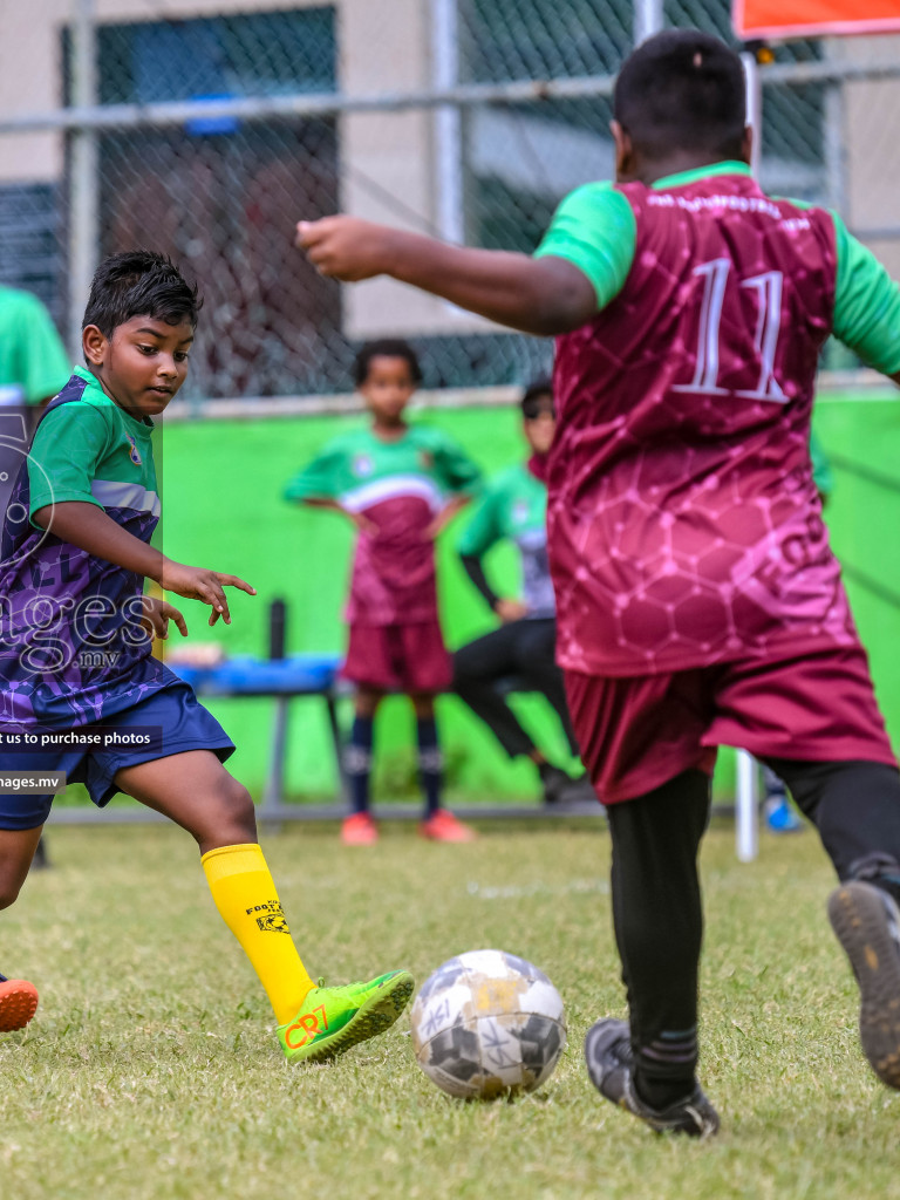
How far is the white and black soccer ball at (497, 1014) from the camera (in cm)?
644.5
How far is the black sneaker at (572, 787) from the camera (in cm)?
1628.1
